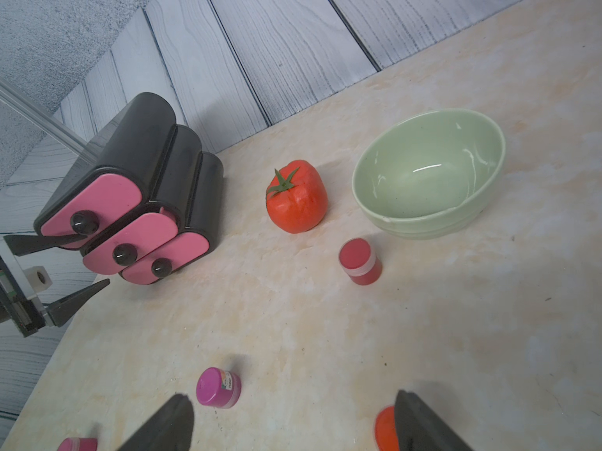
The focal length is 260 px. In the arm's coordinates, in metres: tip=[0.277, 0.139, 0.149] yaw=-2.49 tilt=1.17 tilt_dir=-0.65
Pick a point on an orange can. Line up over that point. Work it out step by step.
Orange can: at (385, 437)
Going straight down, the gripper lands at: (383, 423)
Offset right in the picture ≈ 0.000 m
Offset up in the picture ≈ -0.008 m
Picture right, in the arm's axes = (cos(yaw), sin(yaw)) = (cos(-2.49), sin(-2.49)) = (-0.795, -0.606)
Picture up, in the arm's axes = (-sin(yaw), cos(yaw)) = (0.606, -0.795)
Move = offset right × picture right + offset up × picture up = 0.000 × (-0.795, -0.606) + (-0.008) × (0.606, -0.795) = (-0.005, 0.006) m
New position = tip + move = (0.277, 0.139) + (-0.005, 0.006) = (0.272, 0.145) m
Length of the move = √((-0.005)² + 0.006²) = 0.008 m
Lined up already (within 0.02 m)? 0.008 < 0.02, so yes
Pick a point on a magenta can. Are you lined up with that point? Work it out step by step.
Magenta can: at (218, 389)
Going straight down, the gripper lands at: (383, 423)
Offset right in the picture ≈ -0.151 m
Offset up in the picture ≈ 0.030 m
Picture right, in the arm's axes = (cos(yaw), sin(yaw)) = (cos(-2.49), sin(-2.49)) = (-0.795, -0.606)
Picture up, in the arm's axes = (-sin(yaw), cos(yaw)) = (0.606, -0.795)
Move = offset right × picture right + offset up × picture up = -0.151 × (-0.795, -0.606) + 0.030 × (0.606, -0.795) = (0.138, 0.068) m
New position = tip + move = (0.277, 0.139) + (0.138, 0.068) = (0.415, 0.207) m
Length of the move = √(0.138² + 0.068²) = 0.154 m
Lined up (within 0.02 m)? 0.154 ≥ 0.02, so no
